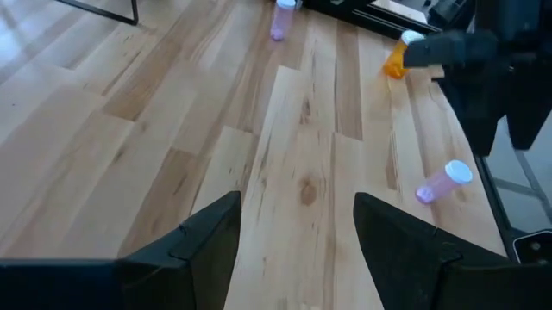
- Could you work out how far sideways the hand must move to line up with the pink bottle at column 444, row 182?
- Right by 17.5 cm
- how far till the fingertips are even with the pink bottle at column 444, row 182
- 18.6 cm
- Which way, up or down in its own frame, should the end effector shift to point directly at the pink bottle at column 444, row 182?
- Down
